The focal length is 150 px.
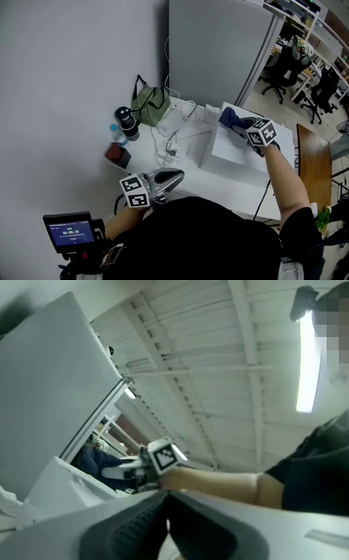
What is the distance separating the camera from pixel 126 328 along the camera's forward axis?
7.342 ft

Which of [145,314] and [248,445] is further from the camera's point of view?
[248,445]

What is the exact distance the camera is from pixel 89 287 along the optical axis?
2.978 feet

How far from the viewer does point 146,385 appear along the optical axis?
10.976ft

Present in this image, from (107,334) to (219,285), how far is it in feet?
7.341

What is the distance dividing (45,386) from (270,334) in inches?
76.73

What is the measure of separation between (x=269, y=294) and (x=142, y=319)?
1652mm

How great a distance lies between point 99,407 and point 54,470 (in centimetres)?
43.2

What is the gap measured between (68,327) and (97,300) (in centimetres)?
89.6

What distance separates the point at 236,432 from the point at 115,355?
122.32 inches

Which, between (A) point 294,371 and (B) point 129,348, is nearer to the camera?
(A) point 294,371

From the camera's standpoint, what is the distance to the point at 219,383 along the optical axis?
236.3 cm

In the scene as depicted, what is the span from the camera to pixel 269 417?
2.406 metres

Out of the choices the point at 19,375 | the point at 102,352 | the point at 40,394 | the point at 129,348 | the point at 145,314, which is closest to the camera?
the point at 19,375

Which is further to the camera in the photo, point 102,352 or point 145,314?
point 145,314

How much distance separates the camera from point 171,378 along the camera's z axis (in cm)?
271.8

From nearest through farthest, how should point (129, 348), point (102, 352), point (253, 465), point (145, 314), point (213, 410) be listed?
point (102, 352) < point (145, 314) < point (129, 348) < point (213, 410) < point (253, 465)

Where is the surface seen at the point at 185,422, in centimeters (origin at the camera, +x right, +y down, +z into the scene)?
(28.8, 7.8, 391.3)

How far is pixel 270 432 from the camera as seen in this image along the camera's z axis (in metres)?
2.686

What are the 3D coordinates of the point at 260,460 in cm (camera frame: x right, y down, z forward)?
(210.9, 99.3, 347.9)

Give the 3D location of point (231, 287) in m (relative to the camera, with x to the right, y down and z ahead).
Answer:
(0.523, -1.144, 1.054)

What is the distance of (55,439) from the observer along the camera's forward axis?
54.9 centimetres

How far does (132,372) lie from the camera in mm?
3250
